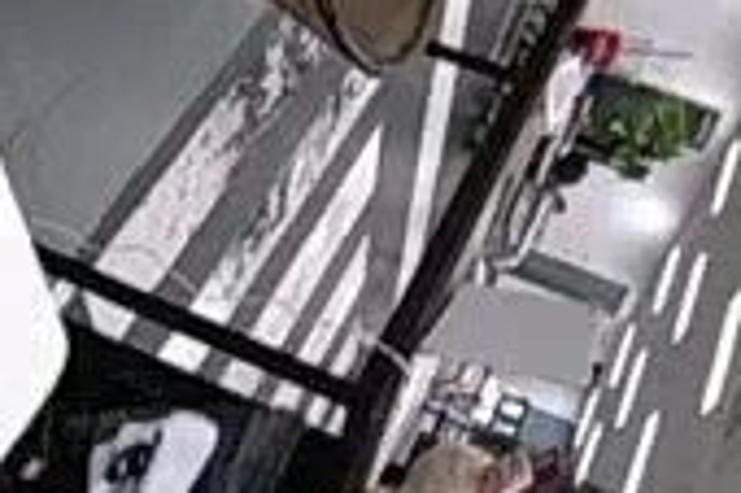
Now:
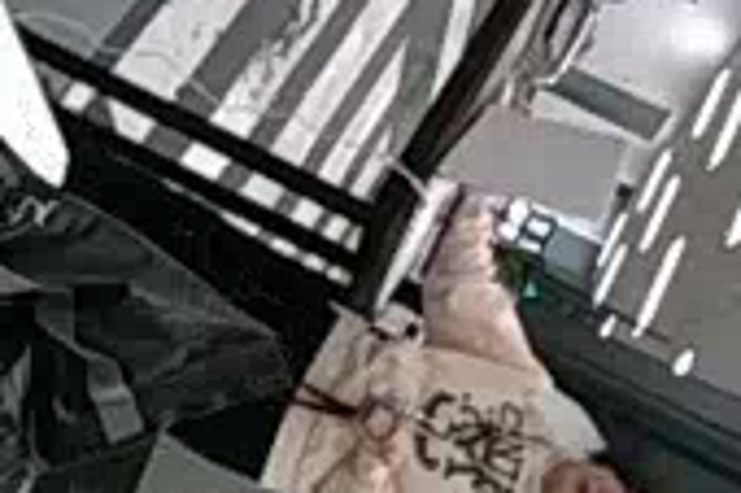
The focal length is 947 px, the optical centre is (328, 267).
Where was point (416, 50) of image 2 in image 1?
[377, 246]
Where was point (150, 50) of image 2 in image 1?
[129, 246]
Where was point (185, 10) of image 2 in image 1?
[160, 209]
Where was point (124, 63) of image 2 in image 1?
[105, 259]
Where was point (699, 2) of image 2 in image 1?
[645, 182]
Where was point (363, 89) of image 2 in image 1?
[332, 280]
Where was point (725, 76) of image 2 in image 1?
[677, 252]
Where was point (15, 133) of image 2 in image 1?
[21, 319]
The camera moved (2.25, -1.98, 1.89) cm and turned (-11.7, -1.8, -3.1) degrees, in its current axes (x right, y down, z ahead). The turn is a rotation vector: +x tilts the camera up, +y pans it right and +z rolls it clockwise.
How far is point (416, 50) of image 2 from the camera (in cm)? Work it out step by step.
In image 1: (377, 246)
Lens distortion: small
With the camera's turn undone = (377, 246) rotated by (11.7, 1.8, 3.1) degrees = (415, 52)
Shift in y = 52 − 50 = 2 px, too small to triangulate
Depth by eye ≈ 561.4 cm
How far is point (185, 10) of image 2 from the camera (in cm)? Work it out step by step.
In image 1: (160, 209)
Lens distortion: small
With the camera's turn undone = (160, 209) rotated by (11.7, 1.8, 3.1) degrees = (194, 2)
Shift in x = 194 − 185 = 9 px, too small to triangulate
Depth by eye ≈ 258.7 cm
